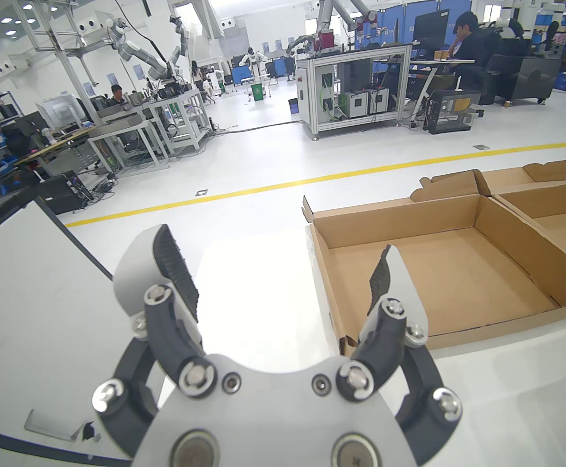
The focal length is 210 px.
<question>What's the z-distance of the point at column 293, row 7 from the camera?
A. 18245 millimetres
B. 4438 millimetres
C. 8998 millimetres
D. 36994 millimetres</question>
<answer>B</answer>
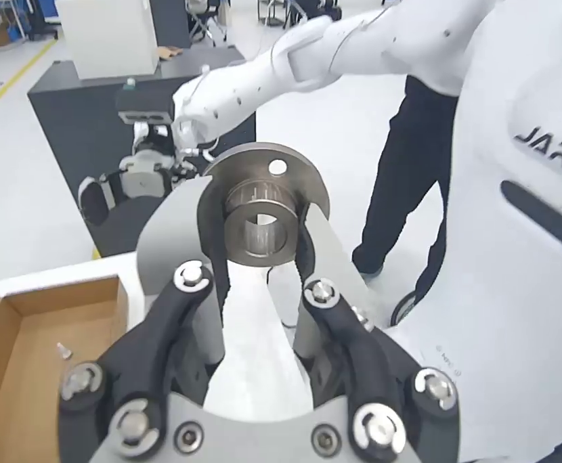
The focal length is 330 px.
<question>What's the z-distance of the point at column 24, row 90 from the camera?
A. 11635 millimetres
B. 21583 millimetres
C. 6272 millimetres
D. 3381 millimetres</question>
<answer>D</answer>
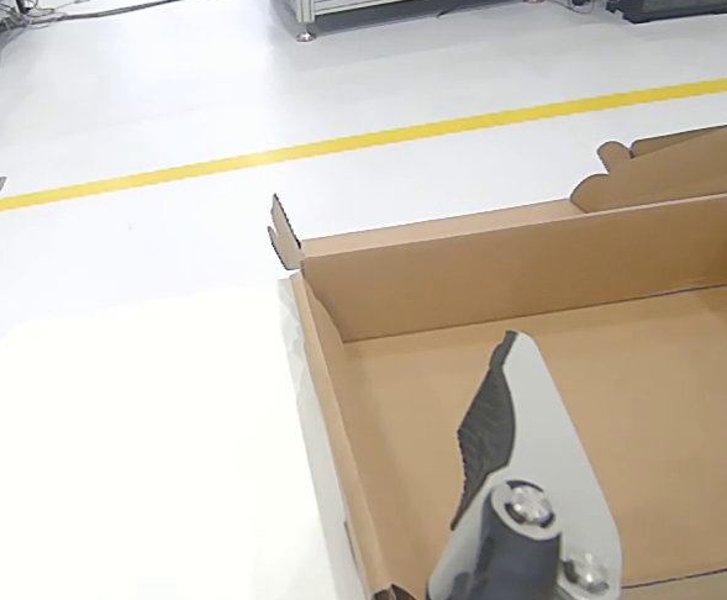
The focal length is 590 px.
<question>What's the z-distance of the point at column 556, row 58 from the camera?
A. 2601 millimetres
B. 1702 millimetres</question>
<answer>A</answer>
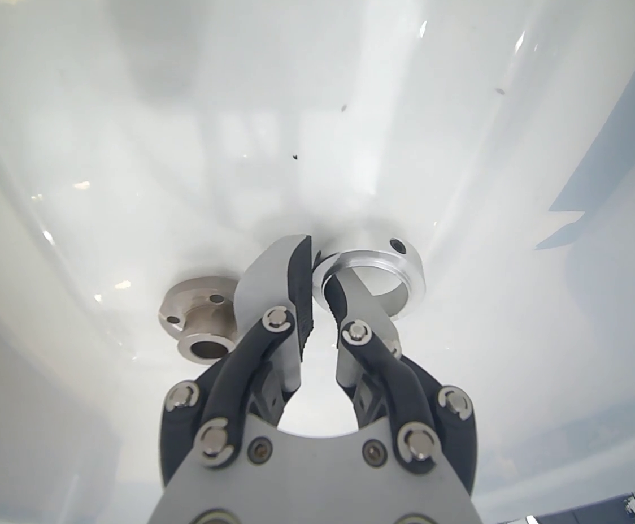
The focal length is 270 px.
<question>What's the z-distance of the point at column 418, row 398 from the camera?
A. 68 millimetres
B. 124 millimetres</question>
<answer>A</answer>
